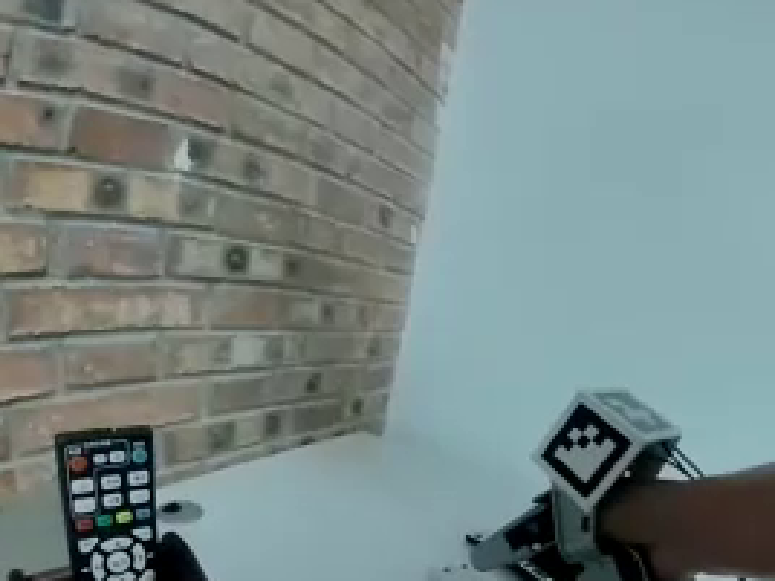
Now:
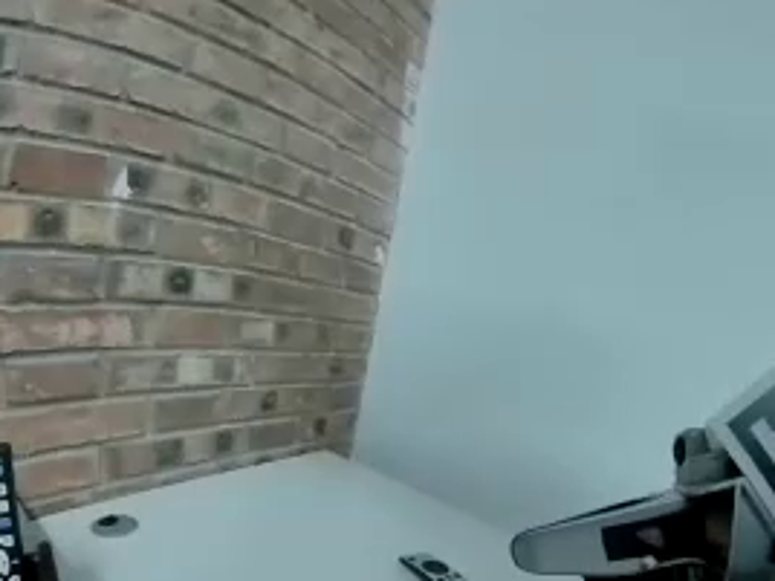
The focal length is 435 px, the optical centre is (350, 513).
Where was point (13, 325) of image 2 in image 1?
[71, 302]
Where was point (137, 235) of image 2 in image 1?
[197, 209]
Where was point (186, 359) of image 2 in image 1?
[241, 340]
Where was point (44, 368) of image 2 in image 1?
[103, 348]
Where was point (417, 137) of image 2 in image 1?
[449, 118]
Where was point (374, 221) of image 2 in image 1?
[410, 201]
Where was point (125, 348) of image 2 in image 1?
[183, 327]
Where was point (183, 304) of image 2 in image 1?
[239, 283]
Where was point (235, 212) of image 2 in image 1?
[288, 189]
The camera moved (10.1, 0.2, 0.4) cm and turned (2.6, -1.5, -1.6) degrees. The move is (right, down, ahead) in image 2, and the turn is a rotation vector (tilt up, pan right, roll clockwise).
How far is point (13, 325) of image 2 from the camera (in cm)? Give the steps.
In image 1: (71, 302)
Lens distortion: too large to triangulate
Depth by eye ≈ 38.0 cm
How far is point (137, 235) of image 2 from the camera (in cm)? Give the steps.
In image 1: (197, 209)
Lens distortion: too large to triangulate
Depth by eye ≈ 44.1 cm
